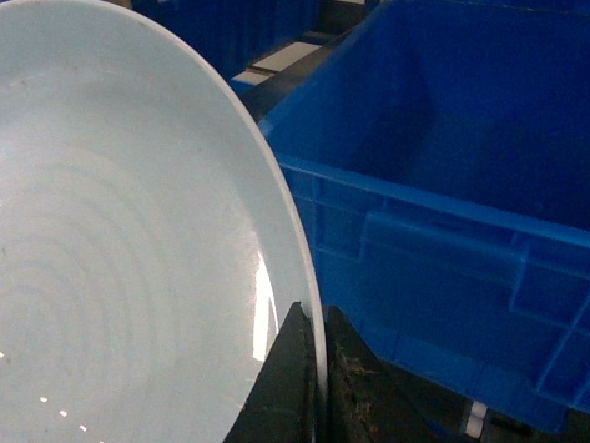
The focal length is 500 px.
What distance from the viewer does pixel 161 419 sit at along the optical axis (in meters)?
0.114

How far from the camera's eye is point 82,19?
115 mm

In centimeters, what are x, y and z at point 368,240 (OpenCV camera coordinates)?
(5.1, 1.3, 35.6)

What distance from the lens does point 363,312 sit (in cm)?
43.1

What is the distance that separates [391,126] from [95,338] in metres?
0.635

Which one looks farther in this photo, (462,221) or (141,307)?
(462,221)

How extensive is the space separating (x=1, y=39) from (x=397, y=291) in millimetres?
326

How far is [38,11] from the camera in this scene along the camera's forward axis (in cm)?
11.8

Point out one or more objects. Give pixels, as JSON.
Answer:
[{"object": "deep blue crate", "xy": [483, 186]}]

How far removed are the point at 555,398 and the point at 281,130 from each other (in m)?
0.282

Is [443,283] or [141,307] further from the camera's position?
[443,283]

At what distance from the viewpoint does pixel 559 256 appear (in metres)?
0.313

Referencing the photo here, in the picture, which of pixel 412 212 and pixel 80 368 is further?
pixel 412 212

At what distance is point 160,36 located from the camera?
104 millimetres

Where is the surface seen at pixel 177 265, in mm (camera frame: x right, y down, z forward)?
(-28, 11, 120)

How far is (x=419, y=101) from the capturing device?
0.733 metres

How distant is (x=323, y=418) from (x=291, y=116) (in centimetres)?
35.0

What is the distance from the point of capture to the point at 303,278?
94 mm
